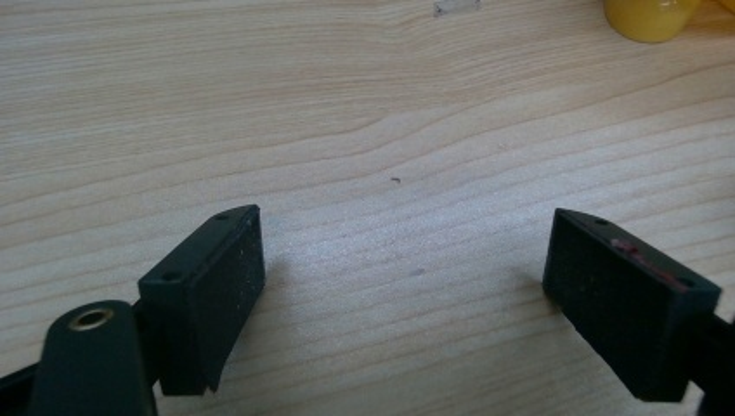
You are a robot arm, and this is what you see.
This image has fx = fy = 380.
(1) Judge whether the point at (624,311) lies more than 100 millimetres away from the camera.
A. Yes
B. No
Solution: B
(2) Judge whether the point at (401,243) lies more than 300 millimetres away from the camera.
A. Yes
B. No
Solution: B
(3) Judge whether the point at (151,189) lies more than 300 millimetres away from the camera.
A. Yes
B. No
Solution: B
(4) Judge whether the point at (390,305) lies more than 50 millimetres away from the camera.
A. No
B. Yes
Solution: B
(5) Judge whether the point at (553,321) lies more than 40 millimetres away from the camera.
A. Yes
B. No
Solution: A
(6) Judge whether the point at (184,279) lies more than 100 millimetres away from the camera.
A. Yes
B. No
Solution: B
